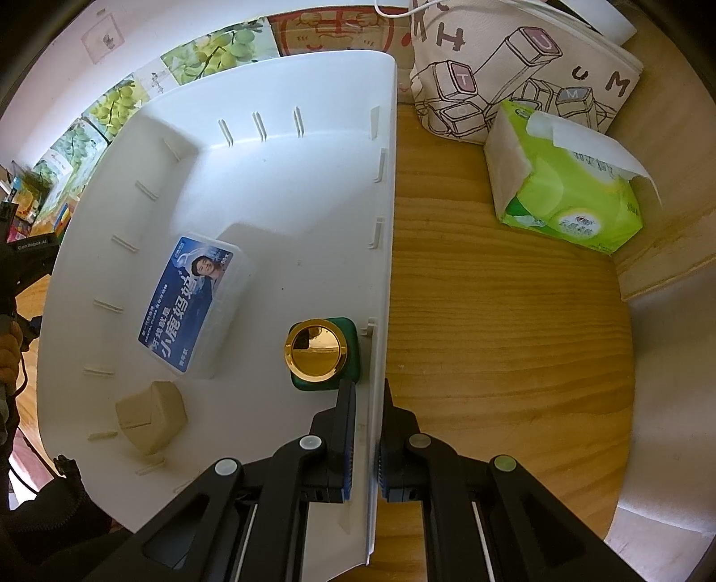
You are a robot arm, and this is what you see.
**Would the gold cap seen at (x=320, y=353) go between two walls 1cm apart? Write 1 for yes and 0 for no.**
0

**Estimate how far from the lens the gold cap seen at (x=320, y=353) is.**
Estimated at 13.7cm.

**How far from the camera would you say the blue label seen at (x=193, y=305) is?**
About 14.7cm from the camera.

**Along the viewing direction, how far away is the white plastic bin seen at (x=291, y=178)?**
20.3cm or so.

